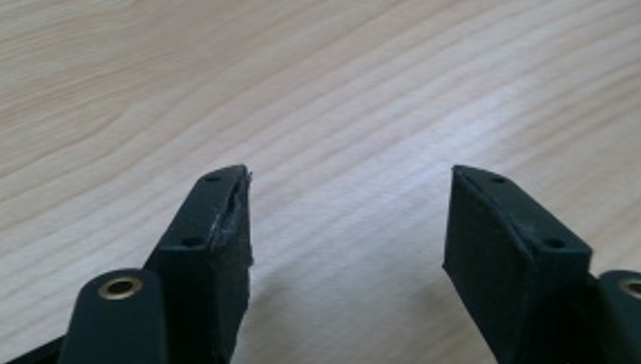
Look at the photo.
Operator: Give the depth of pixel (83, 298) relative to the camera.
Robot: 6.3 cm.
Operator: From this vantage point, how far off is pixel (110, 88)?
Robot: 15.3 cm.
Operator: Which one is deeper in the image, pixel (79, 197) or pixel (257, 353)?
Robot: Pixel (79, 197).
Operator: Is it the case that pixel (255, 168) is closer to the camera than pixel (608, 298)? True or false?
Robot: False.
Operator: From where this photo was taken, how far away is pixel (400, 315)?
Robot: 11.3 cm.
